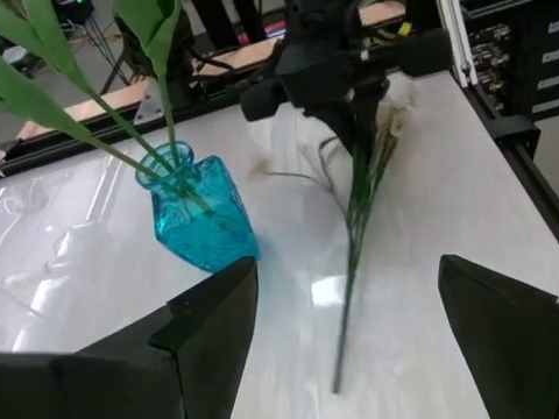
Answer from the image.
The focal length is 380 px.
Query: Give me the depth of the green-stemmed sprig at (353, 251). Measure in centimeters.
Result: 32.7cm
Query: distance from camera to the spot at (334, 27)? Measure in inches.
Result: 11.1in
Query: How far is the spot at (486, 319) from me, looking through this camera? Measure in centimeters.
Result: 7.8cm
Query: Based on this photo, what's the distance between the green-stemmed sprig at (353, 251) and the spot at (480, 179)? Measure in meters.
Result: 0.132m
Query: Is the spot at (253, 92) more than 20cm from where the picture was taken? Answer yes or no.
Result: yes
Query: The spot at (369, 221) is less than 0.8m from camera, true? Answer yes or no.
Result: yes
